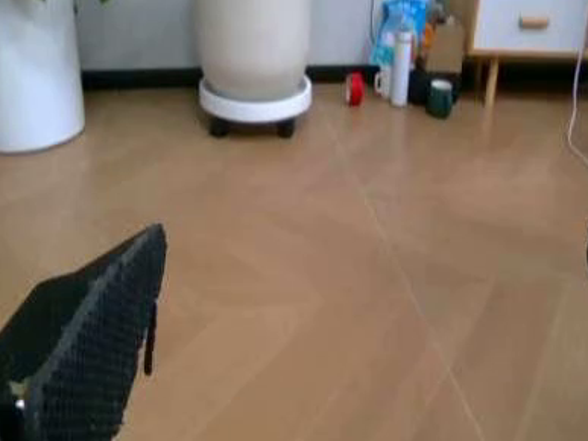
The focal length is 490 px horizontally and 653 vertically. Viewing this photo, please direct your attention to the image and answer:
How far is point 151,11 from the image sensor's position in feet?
6.52

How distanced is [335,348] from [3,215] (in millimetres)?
904

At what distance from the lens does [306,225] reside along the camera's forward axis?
4.194 ft

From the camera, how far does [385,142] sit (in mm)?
1686

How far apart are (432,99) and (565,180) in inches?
21.68

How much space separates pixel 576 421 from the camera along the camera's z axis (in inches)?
32.13

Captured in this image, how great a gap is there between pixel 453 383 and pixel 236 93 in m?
1.03

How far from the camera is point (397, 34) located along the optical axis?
188.8 centimetres

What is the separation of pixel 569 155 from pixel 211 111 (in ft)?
3.98

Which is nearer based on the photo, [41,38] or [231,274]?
[231,274]

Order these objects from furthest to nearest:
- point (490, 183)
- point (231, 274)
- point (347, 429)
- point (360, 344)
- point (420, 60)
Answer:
1. point (420, 60)
2. point (490, 183)
3. point (231, 274)
4. point (360, 344)
5. point (347, 429)

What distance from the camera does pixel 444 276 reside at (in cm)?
112.3

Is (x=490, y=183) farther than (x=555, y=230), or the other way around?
(x=490, y=183)

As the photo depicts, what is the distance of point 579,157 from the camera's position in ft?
5.32

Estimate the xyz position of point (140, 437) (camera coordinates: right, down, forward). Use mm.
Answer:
(-241, 258, 794)

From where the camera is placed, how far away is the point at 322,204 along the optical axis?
4.470 feet

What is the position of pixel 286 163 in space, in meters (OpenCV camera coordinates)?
(-0.017, -0.132, 1.549)

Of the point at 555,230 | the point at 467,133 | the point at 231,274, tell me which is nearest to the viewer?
the point at 231,274

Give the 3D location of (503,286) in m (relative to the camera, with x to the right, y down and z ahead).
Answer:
(0.480, 0.113, 1.092)

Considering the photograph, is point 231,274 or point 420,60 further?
point 420,60

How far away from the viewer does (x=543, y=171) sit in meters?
1.54

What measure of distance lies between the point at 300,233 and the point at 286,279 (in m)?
0.17

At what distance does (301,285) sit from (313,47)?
1204 mm
